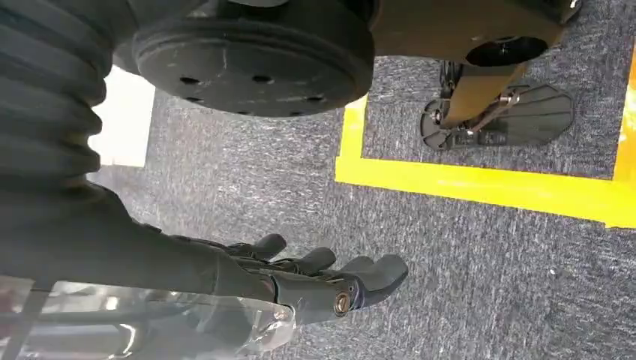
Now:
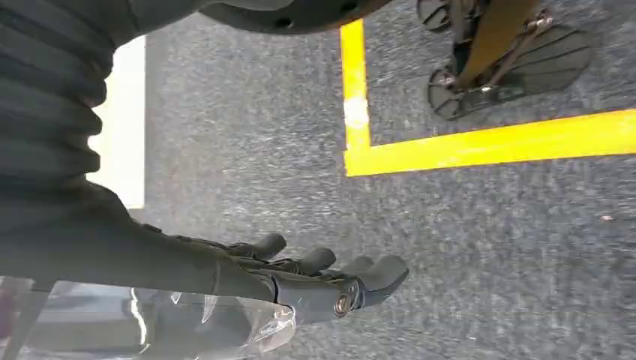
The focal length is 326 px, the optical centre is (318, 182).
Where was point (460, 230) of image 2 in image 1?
[425, 254]
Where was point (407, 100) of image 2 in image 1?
[402, 122]
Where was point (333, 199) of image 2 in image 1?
[318, 199]
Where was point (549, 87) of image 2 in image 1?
[530, 141]
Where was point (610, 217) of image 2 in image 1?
[556, 272]
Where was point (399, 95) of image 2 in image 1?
[395, 115]
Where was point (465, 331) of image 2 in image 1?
[412, 344]
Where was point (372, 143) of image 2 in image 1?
[363, 155]
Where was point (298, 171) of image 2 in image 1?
[292, 165]
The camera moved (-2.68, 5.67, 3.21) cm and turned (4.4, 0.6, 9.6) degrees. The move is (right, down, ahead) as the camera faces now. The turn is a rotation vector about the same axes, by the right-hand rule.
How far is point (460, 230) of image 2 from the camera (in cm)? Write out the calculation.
Same point in image 1: (425, 254)
Lens distortion: small
Without the rotation = (425, 254) rotated by (-4.4, -0.6, -9.6) degrees = (436, 261)
Parallax in y = 261 − 230 = 31 px
Pixels from centre = 261 − 182 = 79 px
Depth = (focal length × move down − pixels from centre × move ahead) ÷ parallax = (326 × 5.67 − 79 × 3.21) ÷ 31 = (1848.42 − 253.59) ÷ 31 = 1594.83 ÷ 31 = 51.4 cm
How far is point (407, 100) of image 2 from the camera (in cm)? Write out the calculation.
Same point in image 1: (402, 122)
Lens distortion: small
Without the rotation = (402, 122) rotated by (-4.4, -0.6, -9.6) degrees = (388, 135)
Parallax in y = 135 − 100 = 35 px
Pixels from centre = 135 − 182 = -47 px
Depth = (focal length × move down − pixels from centre × move ahead) ÷ parallax = (326 × 5.67 − (-47) × 3.21) ÷ 35 = (1848.42 − (-150.87)) ÷ 35 = 1999.29 ÷ 35 = 57.1 cm
